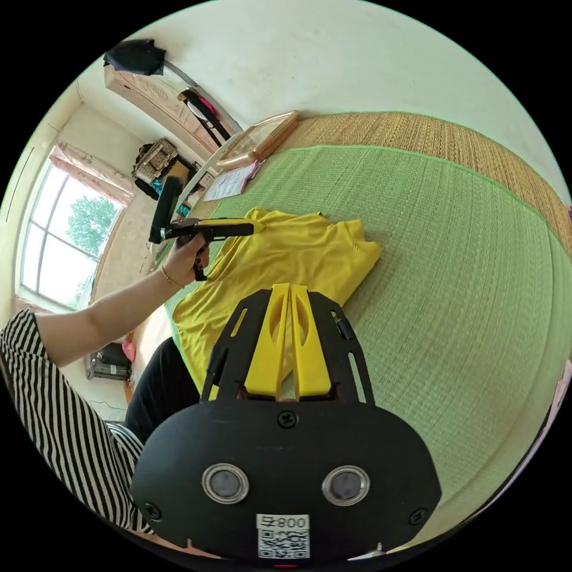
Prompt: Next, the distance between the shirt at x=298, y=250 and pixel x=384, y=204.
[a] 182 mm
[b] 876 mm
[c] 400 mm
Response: [a]

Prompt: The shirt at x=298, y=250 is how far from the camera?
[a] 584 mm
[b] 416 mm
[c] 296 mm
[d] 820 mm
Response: [c]

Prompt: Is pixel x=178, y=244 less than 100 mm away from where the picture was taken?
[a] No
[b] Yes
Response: [a]

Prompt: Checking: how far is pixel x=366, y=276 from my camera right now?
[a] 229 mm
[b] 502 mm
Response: [a]

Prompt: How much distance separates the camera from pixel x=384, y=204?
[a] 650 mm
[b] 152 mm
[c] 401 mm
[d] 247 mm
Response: [d]

